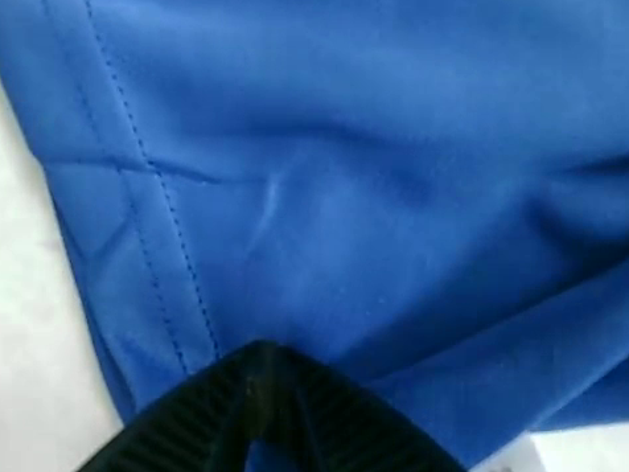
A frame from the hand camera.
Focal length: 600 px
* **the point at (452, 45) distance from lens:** 11.8 cm.
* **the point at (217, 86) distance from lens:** 12.0 cm.
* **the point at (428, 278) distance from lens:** 12.3 cm.
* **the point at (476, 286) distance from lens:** 12.3 cm.
